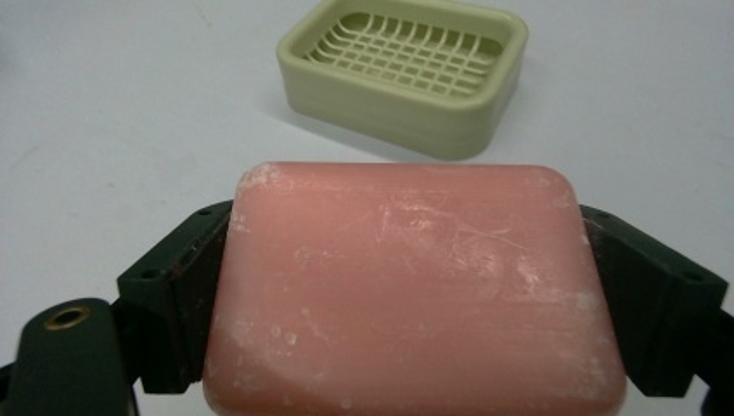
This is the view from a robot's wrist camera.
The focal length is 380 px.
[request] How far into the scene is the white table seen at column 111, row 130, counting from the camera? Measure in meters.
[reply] Somewhere near 0.229 meters.
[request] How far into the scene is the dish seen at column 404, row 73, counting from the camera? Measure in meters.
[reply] Somewhere near 0.210 meters.
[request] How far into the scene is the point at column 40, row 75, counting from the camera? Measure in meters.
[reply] Somewhere near 0.274 meters.
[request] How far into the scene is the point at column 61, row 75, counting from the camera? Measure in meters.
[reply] Somewhere near 0.270 meters.
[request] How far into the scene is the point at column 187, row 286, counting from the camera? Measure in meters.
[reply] Somewhere near 0.067 meters.
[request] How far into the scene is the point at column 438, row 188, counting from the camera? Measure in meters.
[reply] Somewhere near 0.077 meters.
